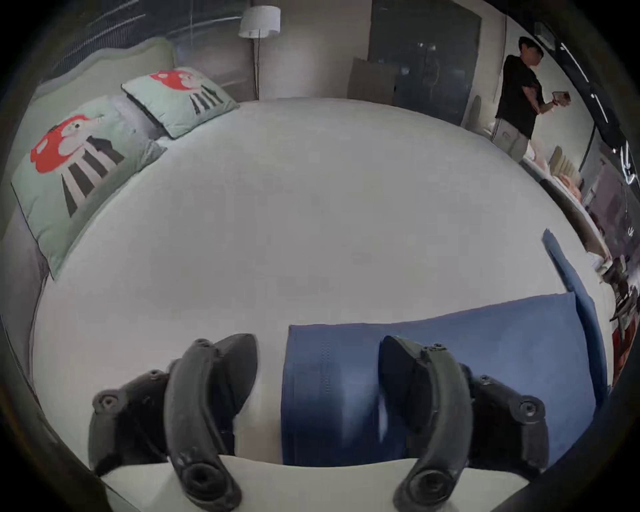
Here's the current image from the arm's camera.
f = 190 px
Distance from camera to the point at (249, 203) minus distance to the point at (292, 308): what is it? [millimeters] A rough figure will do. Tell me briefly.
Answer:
64 mm more distance.
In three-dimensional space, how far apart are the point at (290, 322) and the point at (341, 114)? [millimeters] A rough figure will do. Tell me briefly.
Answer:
Straight line: 578 mm.
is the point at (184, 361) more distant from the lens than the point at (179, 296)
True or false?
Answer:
False
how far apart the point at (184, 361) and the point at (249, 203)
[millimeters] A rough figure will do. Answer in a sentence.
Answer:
They're about 154 mm apart.
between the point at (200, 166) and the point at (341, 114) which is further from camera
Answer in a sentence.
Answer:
That would be the point at (341, 114).
